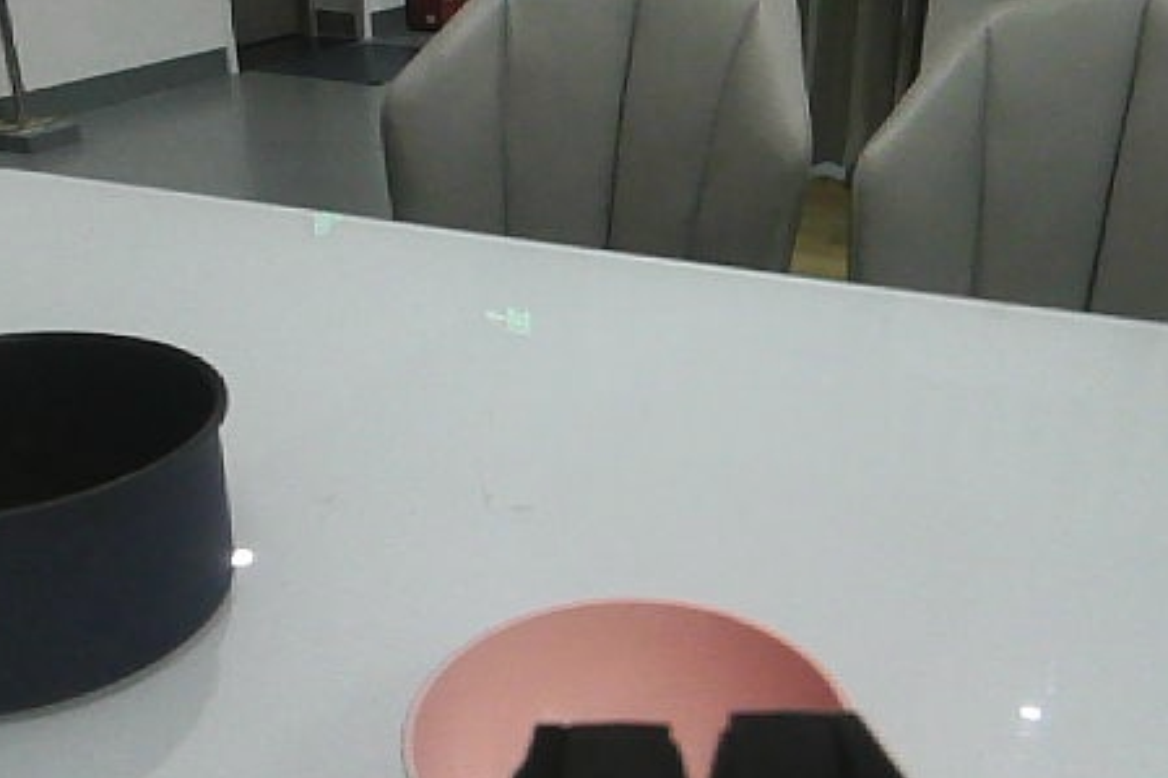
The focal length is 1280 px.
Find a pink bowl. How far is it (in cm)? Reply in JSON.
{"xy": [680, 664], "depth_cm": 44.7}
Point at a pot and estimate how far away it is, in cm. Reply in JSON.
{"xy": [37, 513], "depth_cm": 43.3}
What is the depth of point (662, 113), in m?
1.386
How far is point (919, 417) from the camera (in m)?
0.732
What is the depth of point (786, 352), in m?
0.814
